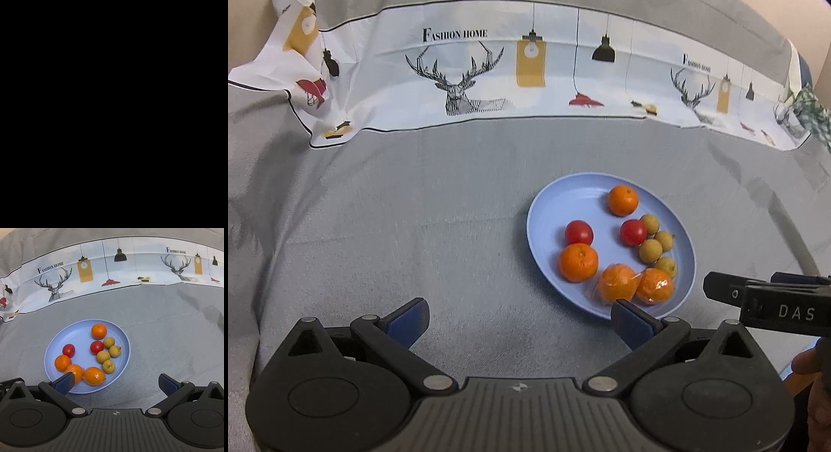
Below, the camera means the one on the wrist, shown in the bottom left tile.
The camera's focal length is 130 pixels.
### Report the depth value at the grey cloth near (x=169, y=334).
314 millimetres

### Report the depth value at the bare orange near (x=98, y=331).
313 millimetres

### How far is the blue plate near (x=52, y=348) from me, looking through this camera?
307 millimetres

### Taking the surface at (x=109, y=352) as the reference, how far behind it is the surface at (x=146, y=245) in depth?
198 millimetres

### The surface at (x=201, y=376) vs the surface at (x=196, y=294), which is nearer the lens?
The surface at (x=201, y=376)

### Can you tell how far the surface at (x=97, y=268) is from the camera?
536 millimetres

